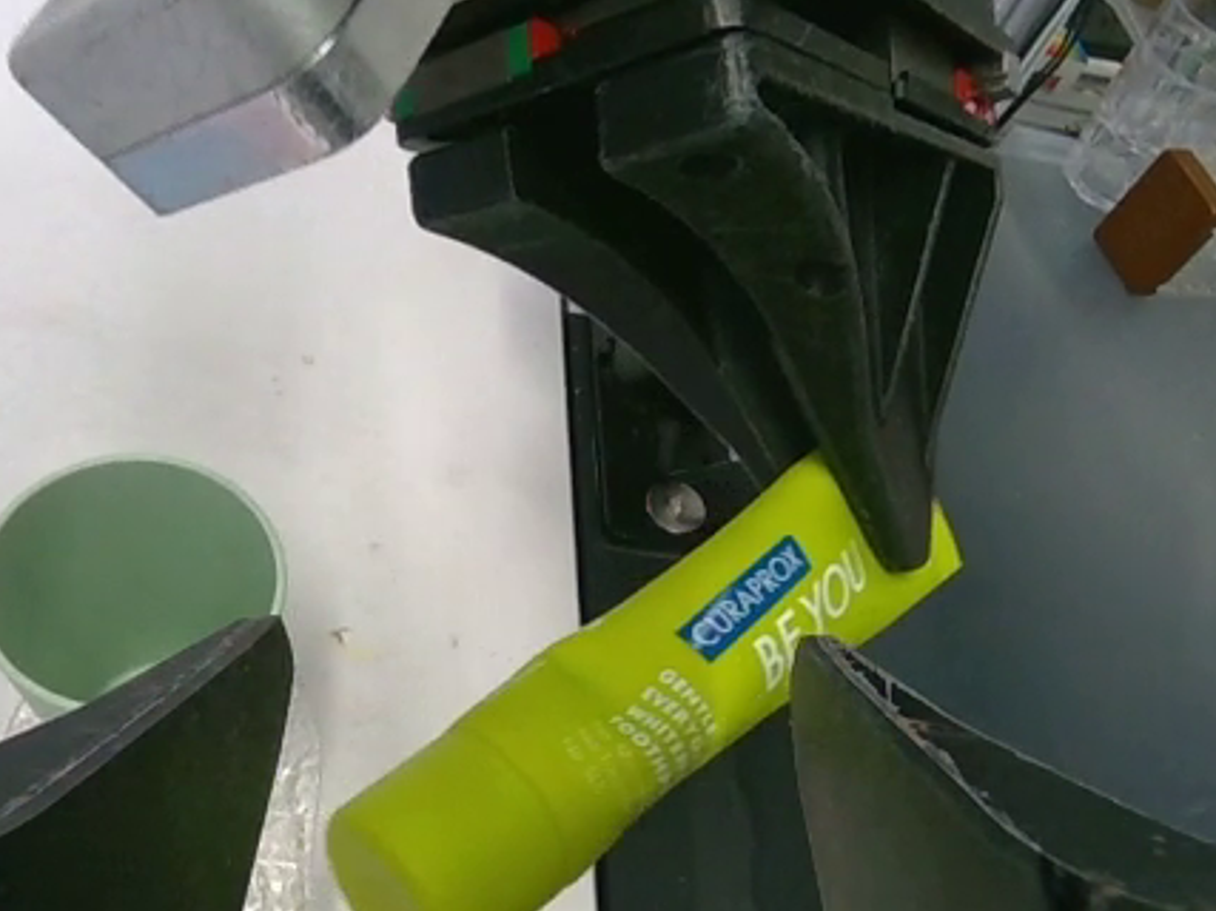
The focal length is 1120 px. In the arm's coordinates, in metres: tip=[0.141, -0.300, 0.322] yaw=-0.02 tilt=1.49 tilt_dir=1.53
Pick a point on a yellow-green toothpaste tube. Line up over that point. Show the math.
Yellow-green toothpaste tube: pixel (448, 852)
Going straight down, the gripper lands at: (510, 707)
Offset right in the picture ≈ -0.009 m
Offset up in the picture ≈ -0.023 m
Picture right, in the arm's axes = (cos(yaw), sin(yaw)) = (cos(-0.02), sin(-0.02)) = (1.000, -0.020)
Picture up, in the arm's axes = (-sin(yaw), cos(yaw)) = (0.020, 1.000)
Move = offset right × picture right + offset up × picture up = -0.009 × (1.000, -0.020) + (-0.023) × (0.020, 1.000) = (-0.009, -0.023) m
Goal = tip + move = (0.141, -0.300) + (-0.009, -0.023) = (0.132, -0.323) m
Length of the move = √((-0.009)² + (-0.023)²) = 0.025 m
Lined up already (within 0.02 m)? 0.025 ≥ 0.02, so no
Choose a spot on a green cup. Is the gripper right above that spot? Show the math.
Green cup: pixel (126, 556)
Going straight down, the gripper lands at: (510, 707)
Offset right in the picture ≈ -0.101 m
Offset up in the picture ≈ 0.130 m
Picture right, in the arm's axes = (cos(yaw), sin(yaw)) = (cos(-0.02), sin(-0.02)) = (1.000, -0.020)
Picture up, in the arm's axes = (-sin(yaw), cos(yaw)) = (0.020, 1.000)
Move = offset right × picture right + offset up × picture up = -0.101 × (1.000, -0.020) + 0.130 × (0.020, 1.000) = (-0.098, 0.132) m
Goal = tip + move = (0.141, -0.300) + (-0.098, 0.132) = (0.043, -0.168) m
Length of the move = √((-0.098)² + 0.132²) = 0.164 m
Lined up (within 0.02 m)? 0.164 ≥ 0.02, so no
